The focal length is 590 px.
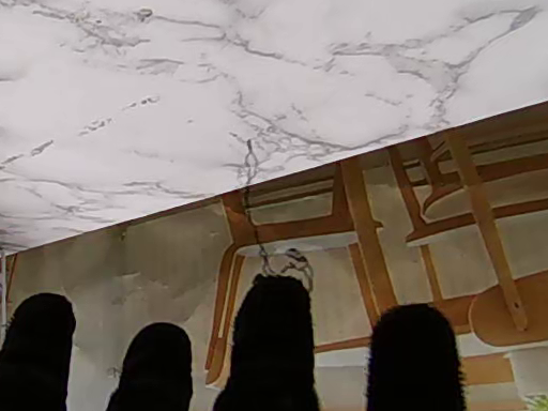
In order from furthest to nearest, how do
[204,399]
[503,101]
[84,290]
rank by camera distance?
[84,290] > [204,399] > [503,101]

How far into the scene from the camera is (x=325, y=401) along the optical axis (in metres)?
0.556

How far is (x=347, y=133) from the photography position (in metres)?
0.363

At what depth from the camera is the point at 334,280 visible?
1.971 feet

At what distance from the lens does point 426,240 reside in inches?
23.18

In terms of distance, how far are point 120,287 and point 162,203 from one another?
0.295 m

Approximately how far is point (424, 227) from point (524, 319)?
112mm

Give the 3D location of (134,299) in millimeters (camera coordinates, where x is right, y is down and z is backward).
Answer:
(-163, 111, -677)

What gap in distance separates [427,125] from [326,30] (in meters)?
0.126

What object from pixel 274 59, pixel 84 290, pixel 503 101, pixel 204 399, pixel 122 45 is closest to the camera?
pixel 122 45

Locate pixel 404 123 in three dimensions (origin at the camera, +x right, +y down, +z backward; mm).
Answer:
(69, -46, -366)

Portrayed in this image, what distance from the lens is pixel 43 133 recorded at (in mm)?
304

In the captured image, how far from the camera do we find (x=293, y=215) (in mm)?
647

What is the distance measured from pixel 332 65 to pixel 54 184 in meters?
0.192

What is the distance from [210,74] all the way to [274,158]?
0.113 m

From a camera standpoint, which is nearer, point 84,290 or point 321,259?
point 321,259

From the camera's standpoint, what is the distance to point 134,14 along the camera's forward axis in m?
0.229

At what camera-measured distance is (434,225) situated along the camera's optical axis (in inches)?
23.33

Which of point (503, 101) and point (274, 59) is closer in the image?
point (274, 59)

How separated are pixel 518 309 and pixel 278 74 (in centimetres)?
33.8

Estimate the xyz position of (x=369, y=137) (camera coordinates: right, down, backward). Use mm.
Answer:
(52, -39, -375)

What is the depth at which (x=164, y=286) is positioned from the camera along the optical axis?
2.194 feet

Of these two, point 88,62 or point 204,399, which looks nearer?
point 88,62
